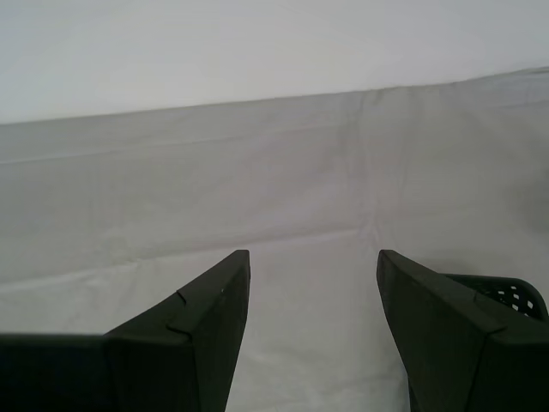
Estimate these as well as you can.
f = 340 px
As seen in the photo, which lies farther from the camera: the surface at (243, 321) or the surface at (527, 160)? surface at (527, 160)
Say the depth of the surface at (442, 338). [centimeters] 7.0
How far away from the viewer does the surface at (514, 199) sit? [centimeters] 44.7
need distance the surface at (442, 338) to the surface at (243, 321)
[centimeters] 5.1
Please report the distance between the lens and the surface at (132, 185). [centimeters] 43.9
